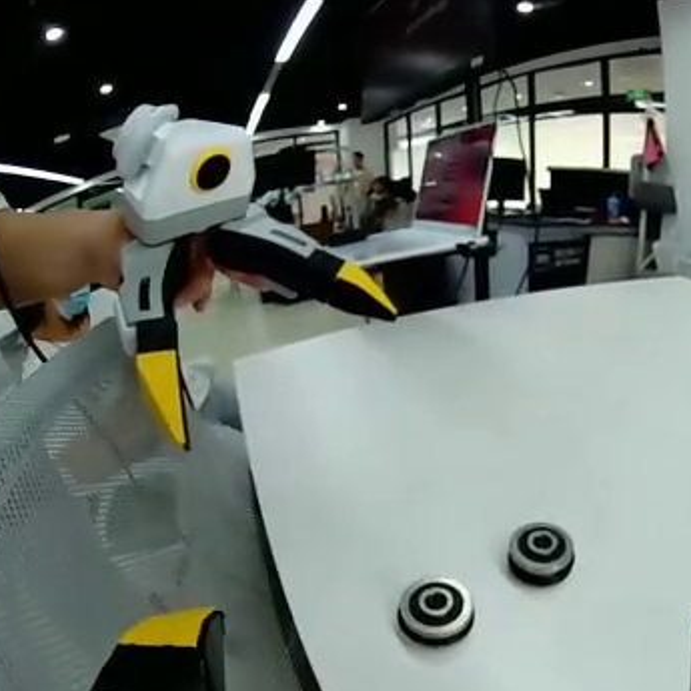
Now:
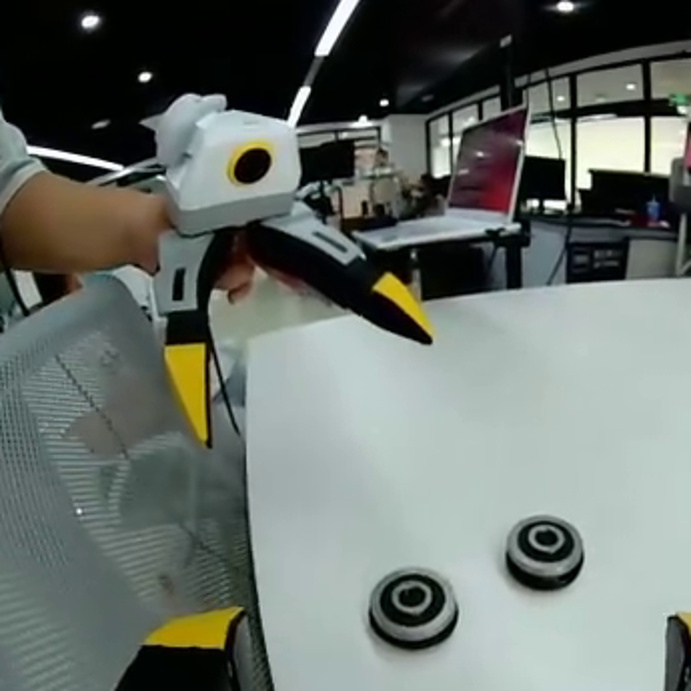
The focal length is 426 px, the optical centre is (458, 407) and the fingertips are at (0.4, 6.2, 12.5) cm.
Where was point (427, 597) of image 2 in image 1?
[449, 601]
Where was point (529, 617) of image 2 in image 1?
[533, 611]
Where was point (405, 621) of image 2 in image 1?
[431, 622]
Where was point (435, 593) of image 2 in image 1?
[455, 597]
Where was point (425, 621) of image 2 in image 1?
[449, 621]
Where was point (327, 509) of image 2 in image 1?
[339, 526]
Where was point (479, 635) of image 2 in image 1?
[491, 630]
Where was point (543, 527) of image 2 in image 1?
[539, 533]
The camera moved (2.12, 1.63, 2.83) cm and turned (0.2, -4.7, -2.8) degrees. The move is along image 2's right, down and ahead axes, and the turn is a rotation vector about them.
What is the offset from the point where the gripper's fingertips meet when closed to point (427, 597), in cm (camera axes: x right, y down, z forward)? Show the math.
Same point in image 1: (449, 601)
Lens distortion: significant, but it mostly cancels in the depth
With the camera's turn undone = (449, 601) rotated by (-0.2, 4.7, 2.8) degrees = (474, 603)
Disparity in x = 474 − 427 = 47 px
Pixels from centre = 474 − 458 = 16 px
Depth = (focal length × move right − pixels from centre × move ahead) / disparity = (426 × 2.12 − 16 × 2.83) / 47 = (903.12 − 45.28) / 47 = 857.84 / 47 = 18.3 cm
Right of the camera ≈ -1.4 cm
Down from the camera ≈ 8.8 cm
Offset = (right, down, depth) − fingertips = (-1.4, 8.8, 18.3) − (0.4, 6.2, 12.5) = (-1.8, 2.6, 5.8) cm
Between the fingers? no
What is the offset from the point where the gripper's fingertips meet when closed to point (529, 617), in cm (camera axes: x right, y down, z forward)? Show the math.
Same point in image 1: (533, 611)
Lens distortion: significant, but it mostly cancels in the depth
With the camera's turn undone = (533, 611) rotated by (-0.2, 4.7, 2.8) degrees = (559, 621)
Disparity in x = 559 − 529 = 30 px
Pixels from centre = 559 − 458 = 101 px
Depth = (focal length × move right − pixels from centre × move ahead) / disparity = (426 × 2.12 − 101 × 2.83) / 30 = (903.12 − 285.83) / 30 = 617.29 / 30 = 20.6 cm
Right of the camera ≈ 3.8 cm
Down from the camera ≈ 11.2 cm
Offset = (right, down, depth) − fingertips = (3.8, 11.2, 20.6) − (0.4, 6.2, 12.5) = (3.4, 5.0, 8.1) cm
Between the fingers? no
